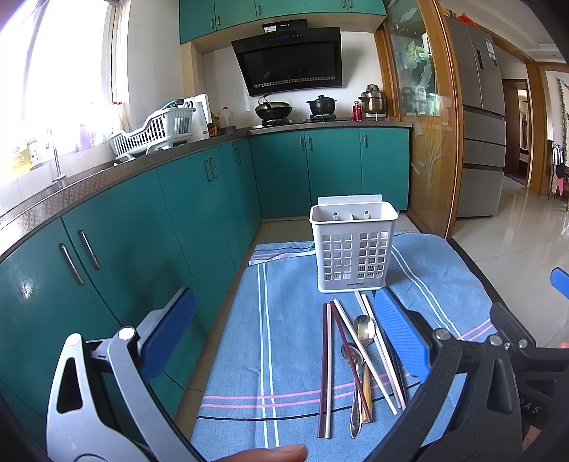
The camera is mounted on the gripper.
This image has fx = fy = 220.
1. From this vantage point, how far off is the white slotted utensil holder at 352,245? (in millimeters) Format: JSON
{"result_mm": 352}
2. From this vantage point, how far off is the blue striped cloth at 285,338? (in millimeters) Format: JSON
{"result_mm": 326}
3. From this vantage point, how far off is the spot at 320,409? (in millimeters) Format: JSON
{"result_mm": 202}
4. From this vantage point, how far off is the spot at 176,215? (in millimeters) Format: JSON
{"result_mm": 701}
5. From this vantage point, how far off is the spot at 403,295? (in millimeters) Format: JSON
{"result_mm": 361}
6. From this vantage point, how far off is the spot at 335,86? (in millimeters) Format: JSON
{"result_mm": 1693}
